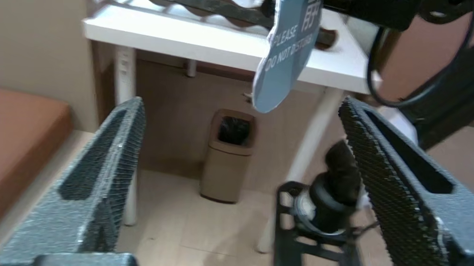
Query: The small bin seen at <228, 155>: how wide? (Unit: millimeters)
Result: Roughly 150 millimeters
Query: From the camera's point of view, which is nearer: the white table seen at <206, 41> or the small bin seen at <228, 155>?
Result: The white table
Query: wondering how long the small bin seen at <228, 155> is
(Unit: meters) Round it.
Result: Roughly 0.35 meters
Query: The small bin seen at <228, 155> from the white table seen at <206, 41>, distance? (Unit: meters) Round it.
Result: Roughly 0.53 meters
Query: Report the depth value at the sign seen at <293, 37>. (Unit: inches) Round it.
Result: Roughly 6 inches
